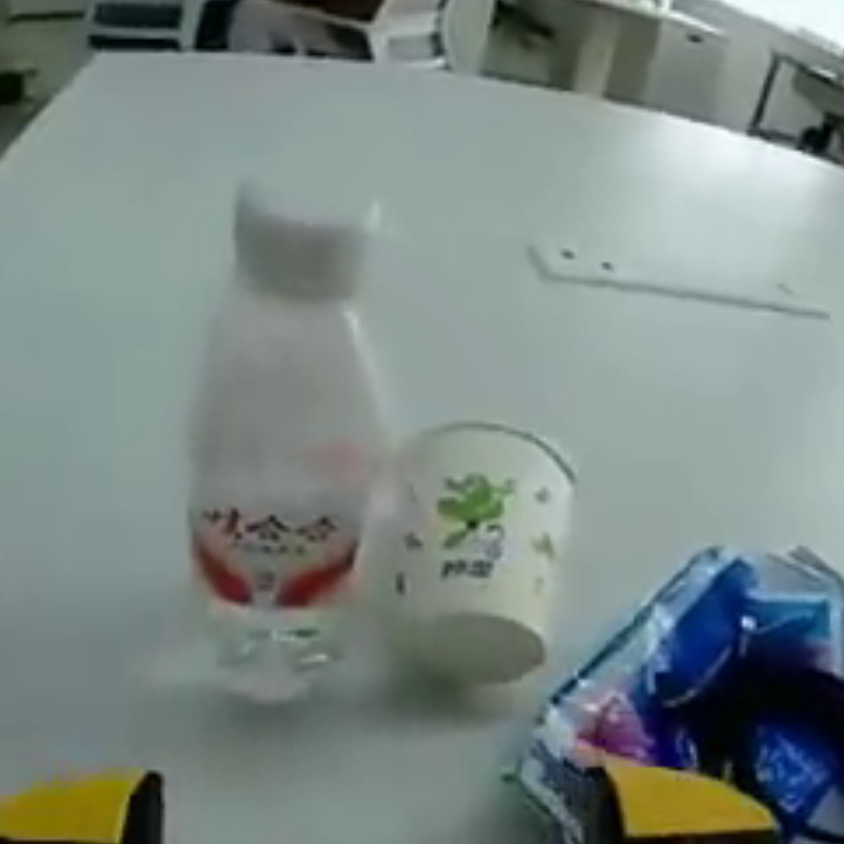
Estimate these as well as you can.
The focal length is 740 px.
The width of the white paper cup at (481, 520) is 2 inches.
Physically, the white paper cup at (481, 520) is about 4 inches in length.
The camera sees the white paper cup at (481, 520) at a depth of 10 inches.
